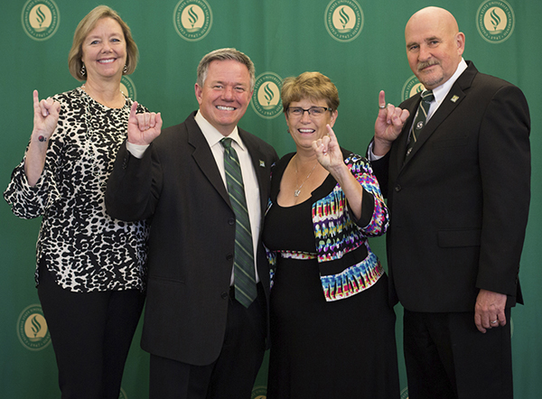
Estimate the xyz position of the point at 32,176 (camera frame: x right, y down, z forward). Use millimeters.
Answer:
(-863, -84, 1634)

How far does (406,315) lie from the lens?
1.90 meters

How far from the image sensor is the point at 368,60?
262 centimetres

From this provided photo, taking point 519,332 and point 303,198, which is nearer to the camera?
point 303,198

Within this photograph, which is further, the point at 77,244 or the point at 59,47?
the point at 59,47

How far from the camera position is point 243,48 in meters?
2.60

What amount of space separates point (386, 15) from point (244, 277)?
1775mm

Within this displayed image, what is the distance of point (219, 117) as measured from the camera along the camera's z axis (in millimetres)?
1851

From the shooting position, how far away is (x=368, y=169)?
6.03ft

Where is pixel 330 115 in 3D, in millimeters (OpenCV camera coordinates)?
(265, -378, 2016)

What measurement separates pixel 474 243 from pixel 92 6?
7.74 ft

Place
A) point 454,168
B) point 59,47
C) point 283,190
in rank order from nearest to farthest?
point 454,168 < point 283,190 < point 59,47

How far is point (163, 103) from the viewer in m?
2.58

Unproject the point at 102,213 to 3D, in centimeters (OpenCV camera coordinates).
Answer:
(-65, 5, 175)

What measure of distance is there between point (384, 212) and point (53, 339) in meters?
1.36

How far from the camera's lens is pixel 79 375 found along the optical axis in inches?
67.2

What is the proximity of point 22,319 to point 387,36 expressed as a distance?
2.66 meters

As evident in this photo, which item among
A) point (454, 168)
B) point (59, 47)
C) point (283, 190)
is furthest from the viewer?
point (59, 47)

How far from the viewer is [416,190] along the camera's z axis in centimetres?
174

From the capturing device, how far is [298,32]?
2.60 meters

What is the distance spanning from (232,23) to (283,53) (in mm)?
339

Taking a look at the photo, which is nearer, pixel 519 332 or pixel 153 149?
pixel 153 149

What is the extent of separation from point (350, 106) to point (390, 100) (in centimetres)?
25
